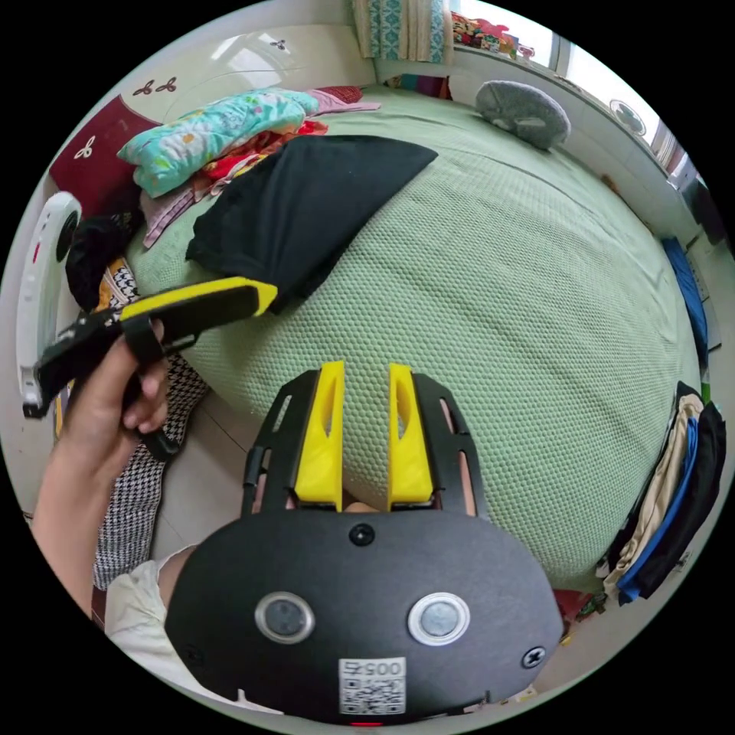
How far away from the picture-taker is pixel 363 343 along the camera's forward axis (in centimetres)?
21.5

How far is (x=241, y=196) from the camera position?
0.234 meters

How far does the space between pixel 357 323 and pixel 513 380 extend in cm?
17.5

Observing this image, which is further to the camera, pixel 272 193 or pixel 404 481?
pixel 272 193

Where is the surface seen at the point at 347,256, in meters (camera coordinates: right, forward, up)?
(-0.026, 0.240, 0.142)

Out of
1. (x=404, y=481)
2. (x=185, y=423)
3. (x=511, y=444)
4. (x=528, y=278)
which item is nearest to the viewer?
(x=404, y=481)

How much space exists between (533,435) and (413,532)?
0.207 m

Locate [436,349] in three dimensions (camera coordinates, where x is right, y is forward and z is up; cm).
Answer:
(6.7, 20.7, 2.2)

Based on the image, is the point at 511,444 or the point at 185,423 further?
the point at 185,423

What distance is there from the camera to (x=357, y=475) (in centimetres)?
19.5

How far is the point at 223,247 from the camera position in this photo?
0.767ft

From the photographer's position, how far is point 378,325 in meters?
0.218

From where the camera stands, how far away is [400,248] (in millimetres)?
235

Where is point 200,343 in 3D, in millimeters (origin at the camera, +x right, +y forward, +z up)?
(-236, 244, 40)

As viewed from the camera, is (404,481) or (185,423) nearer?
(404,481)

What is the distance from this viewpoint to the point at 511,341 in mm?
204

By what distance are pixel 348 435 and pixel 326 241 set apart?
0.692ft

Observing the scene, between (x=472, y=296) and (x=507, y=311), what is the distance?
44 mm

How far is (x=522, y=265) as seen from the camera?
0.726ft

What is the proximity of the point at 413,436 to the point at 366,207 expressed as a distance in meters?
0.272

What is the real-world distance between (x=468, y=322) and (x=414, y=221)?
0.513 ft

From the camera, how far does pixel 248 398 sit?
22.9 centimetres

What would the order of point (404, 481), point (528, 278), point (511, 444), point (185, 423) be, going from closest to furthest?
1. point (404, 481)
2. point (511, 444)
3. point (528, 278)
4. point (185, 423)
